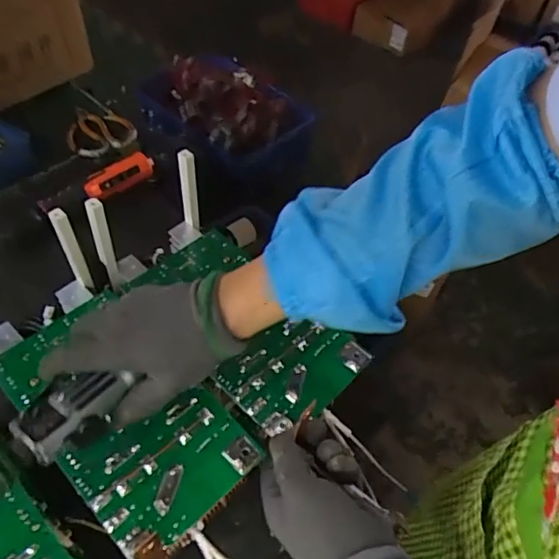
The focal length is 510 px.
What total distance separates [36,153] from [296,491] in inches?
28.12

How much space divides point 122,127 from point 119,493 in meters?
0.65

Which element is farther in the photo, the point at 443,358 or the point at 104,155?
the point at 443,358

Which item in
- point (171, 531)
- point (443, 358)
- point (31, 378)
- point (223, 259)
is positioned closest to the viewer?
point (171, 531)

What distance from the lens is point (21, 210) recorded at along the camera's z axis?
2.360ft

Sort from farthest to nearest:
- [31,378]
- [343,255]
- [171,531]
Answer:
[31,378] > [171,531] > [343,255]

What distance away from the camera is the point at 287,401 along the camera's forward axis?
447 millimetres

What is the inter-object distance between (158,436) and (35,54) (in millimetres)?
758

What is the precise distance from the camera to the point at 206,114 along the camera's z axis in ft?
5.77

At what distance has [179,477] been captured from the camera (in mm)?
402

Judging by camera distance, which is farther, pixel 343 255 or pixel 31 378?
pixel 31 378

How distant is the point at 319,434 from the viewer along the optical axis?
0.42m

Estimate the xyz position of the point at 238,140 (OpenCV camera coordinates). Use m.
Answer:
(-0.149, -0.500, 1.848)

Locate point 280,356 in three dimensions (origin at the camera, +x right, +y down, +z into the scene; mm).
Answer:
(1, 72, 476)

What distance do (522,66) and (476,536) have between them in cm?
32.1

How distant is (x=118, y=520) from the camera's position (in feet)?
1.24

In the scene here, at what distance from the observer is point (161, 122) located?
1.88m

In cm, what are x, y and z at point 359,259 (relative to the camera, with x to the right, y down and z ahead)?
(5.2, -1.3, 33.1)

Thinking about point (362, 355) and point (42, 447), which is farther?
point (362, 355)

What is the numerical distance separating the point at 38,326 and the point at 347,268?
315mm

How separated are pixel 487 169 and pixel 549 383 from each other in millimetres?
1690

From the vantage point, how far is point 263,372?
46.1 centimetres

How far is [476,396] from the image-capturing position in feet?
5.79
